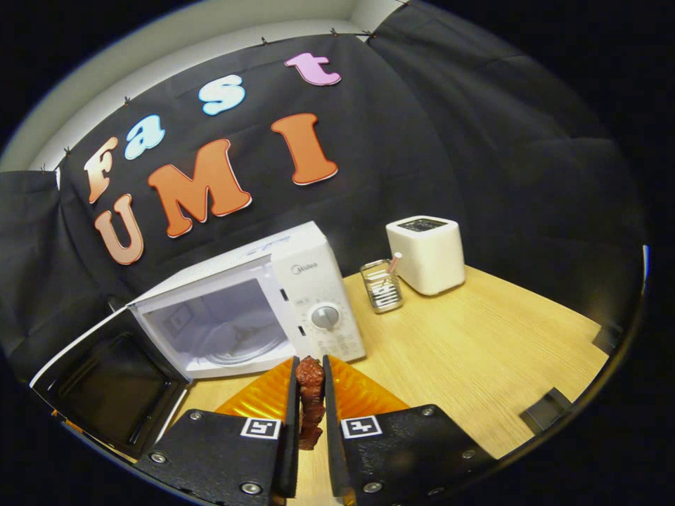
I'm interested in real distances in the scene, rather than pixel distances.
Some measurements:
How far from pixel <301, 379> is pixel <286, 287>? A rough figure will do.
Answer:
Straight line: 200 mm.
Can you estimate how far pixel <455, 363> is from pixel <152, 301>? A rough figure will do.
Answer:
~524 mm
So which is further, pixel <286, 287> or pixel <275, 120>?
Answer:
Pixel <275, 120>, I'd say.
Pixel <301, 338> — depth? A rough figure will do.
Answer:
I'd say 353 mm.
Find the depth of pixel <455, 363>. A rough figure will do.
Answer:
Approximately 274 mm.
